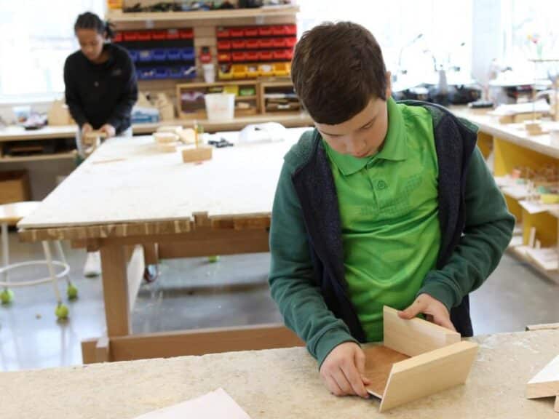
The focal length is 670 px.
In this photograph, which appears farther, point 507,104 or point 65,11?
point 65,11

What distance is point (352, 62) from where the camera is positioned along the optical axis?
965mm

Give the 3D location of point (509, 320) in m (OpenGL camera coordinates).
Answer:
(1.04, -0.50, -3.06)

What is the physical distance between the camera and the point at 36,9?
17.0 feet

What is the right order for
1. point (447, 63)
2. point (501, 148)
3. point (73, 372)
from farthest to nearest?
point (447, 63) → point (501, 148) → point (73, 372)

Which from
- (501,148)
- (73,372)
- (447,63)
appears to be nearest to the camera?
(73,372)

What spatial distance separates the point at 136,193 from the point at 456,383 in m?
1.56

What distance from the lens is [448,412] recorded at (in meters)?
0.93

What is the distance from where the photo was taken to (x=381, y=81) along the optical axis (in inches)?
39.6

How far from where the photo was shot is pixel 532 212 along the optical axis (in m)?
3.42

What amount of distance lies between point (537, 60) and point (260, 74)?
7.38ft

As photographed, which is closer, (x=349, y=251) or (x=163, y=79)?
(x=349, y=251)

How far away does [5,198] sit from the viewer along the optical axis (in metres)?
4.92

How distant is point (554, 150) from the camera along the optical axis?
121 inches

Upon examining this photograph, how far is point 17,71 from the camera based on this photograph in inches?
211

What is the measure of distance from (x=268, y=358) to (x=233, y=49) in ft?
14.1

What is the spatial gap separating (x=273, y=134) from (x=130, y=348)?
1402 millimetres

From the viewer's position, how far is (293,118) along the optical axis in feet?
15.7

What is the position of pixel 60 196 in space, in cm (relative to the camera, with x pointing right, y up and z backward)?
(-76, 5, -235)

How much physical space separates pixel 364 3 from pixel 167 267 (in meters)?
2.61

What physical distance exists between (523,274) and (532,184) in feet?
1.61

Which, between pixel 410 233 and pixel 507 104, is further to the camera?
pixel 507 104

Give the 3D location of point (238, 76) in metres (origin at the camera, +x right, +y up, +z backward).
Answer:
(-0.31, 1.01, -5.12)
